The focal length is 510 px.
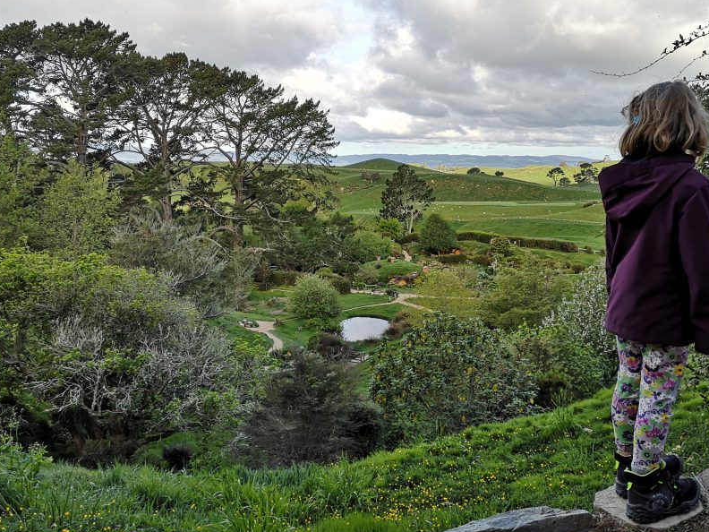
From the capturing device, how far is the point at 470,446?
6704 mm

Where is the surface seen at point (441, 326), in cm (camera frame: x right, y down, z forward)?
(166, 113, 962)

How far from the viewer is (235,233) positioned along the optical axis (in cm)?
3506

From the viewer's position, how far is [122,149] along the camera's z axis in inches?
1256

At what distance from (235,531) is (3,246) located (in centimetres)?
2332

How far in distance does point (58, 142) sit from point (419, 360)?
26.7 metres

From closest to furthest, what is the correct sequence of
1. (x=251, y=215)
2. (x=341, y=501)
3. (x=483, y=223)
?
(x=341, y=501)
(x=251, y=215)
(x=483, y=223)

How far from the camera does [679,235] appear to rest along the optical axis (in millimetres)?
2235

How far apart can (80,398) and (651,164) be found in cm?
1115

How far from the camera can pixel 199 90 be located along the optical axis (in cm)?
3127

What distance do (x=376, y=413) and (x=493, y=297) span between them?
14736 mm

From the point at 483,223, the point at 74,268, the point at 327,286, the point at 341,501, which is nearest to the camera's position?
the point at 341,501

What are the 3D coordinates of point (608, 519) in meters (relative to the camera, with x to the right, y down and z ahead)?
(1.40, 1.39, 2.80)

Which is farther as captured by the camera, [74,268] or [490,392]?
[74,268]

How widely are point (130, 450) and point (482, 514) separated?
9.56 meters

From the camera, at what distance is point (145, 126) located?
32.1 meters

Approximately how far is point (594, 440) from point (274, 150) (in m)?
31.9

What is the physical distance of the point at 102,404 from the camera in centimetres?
1192

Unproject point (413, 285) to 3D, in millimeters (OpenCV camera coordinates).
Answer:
(4561, 1446, 39161)

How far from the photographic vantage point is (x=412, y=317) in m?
28.9

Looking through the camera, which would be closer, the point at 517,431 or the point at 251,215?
the point at 517,431

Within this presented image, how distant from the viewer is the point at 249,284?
33.4 m

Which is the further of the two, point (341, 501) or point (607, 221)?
point (341, 501)
